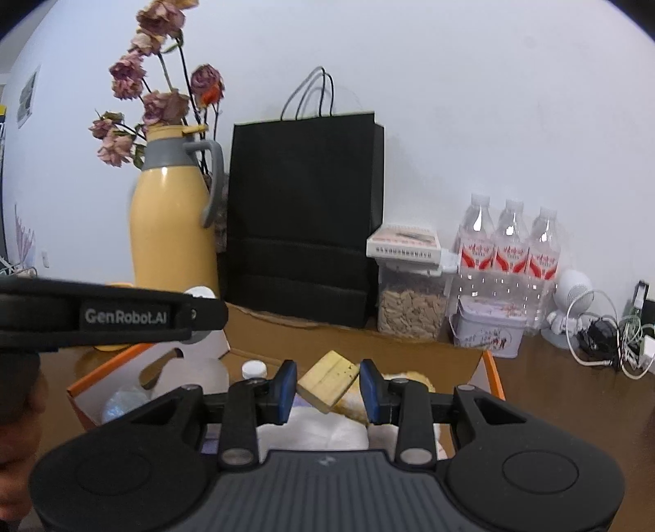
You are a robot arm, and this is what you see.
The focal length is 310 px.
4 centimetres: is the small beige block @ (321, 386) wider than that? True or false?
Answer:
false
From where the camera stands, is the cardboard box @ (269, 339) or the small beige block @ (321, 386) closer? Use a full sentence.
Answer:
Of the small beige block @ (321, 386) and the cardboard box @ (269, 339), the one nearer the lens is the small beige block.
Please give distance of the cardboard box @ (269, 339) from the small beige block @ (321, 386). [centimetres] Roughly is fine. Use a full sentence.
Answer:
Going straight from the cardboard box @ (269, 339) to the small beige block @ (321, 386) covers 24 centimetres.
